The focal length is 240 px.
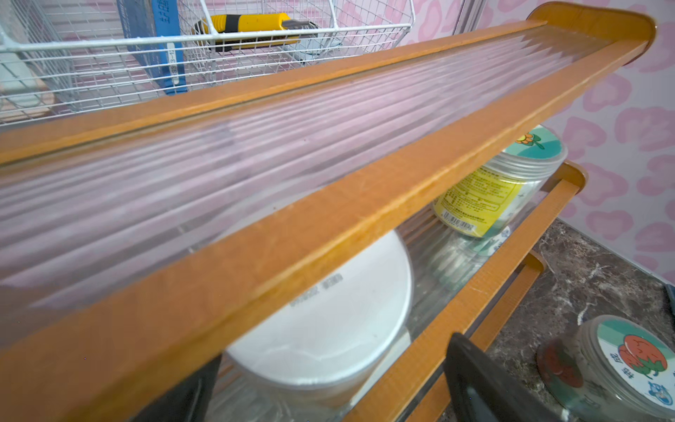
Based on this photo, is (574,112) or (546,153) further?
(574,112)

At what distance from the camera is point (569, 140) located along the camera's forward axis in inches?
19.65

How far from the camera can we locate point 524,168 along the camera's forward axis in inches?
7.05

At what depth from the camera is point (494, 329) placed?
0.311m

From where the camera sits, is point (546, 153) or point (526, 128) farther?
point (546, 153)

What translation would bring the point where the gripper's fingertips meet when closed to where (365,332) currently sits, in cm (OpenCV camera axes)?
(1.2, -1.2, -1.6)

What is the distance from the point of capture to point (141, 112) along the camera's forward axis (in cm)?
9.4

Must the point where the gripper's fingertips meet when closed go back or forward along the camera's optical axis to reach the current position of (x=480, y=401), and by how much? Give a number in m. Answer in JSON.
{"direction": "back", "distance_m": 0.020}

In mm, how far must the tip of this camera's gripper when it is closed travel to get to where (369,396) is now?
80

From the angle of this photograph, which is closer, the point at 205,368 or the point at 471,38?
the point at 205,368

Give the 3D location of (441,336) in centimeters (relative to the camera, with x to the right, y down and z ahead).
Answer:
(8.1, 8.6, 17.1)

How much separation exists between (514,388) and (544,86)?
0.454 feet

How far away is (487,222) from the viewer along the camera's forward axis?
0.724ft

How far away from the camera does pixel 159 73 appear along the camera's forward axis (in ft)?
0.620

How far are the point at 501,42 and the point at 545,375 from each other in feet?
1.192

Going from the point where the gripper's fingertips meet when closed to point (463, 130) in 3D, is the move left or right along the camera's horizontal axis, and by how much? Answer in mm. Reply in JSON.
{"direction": "right", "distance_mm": 51}

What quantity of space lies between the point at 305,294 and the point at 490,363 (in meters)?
0.064

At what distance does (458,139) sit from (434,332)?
0.141 m

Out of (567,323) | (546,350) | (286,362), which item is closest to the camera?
(286,362)

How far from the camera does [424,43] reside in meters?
0.180

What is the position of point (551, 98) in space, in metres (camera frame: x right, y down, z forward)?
(0.107, -0.050, 0.113)

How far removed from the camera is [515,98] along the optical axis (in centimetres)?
11.3

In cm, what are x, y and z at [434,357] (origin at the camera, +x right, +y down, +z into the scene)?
(7.2, 9.5, 16.2)

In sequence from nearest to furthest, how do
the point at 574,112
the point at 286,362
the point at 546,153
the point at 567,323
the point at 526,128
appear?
1. the point at 286,362
2. the point at 526,128
3. the point at 546,153
4. the point at 567,323
5. the point at 574,112

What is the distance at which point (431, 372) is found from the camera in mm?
156

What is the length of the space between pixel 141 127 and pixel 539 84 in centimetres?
19.2

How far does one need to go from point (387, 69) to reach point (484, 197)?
0.446 feet
